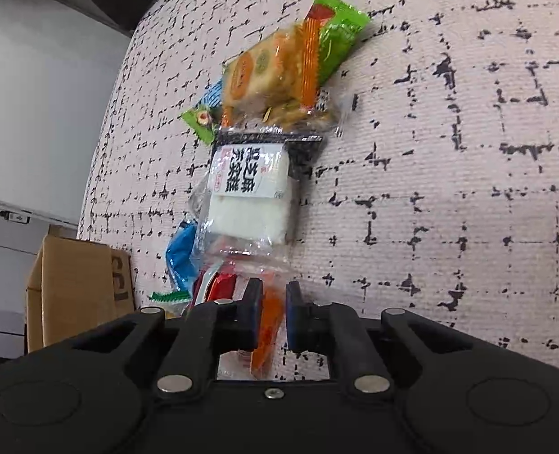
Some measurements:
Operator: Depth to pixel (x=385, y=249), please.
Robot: About 5.7 inches.
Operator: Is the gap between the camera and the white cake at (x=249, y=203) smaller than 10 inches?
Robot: Yes.
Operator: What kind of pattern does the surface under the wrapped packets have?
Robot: It is pale with broken, dark crisscrossing lines and flecks.
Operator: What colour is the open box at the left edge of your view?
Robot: Brown
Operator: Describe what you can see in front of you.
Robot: Several small wrapped packets, which look like snacks, lie in a loose line on a pale surface with dark broken lines. One clear packet in the middle holds a white block and has a label with Chinese characters. A cardboard box sits off to the left, and your black gripper fills the bottom of the view.
